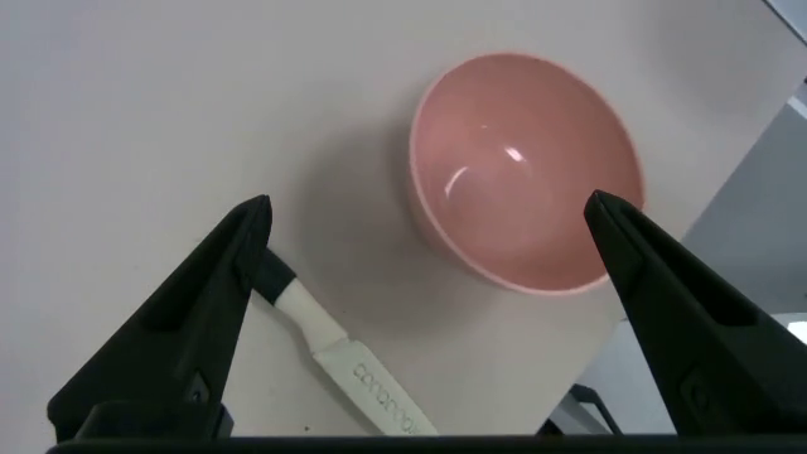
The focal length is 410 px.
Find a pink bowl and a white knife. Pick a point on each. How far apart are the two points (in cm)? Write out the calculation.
Pink bowl: at (520, 140), depth ~ 29.5 cm
White knife: at (346, 358), depth ~ 24.8 cm
Offset across the image ~ 18.5 cm
Depth offset = 29.5 - 24.8 = 4.7 cm
Distance = sqrt(offset across the image**2 + depth offset**2) = sqrt(18.5**2 + 4.7**2) = 19.1 cm
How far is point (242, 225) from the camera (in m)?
0.11
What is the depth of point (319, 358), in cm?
24.4
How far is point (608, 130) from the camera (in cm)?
26.0
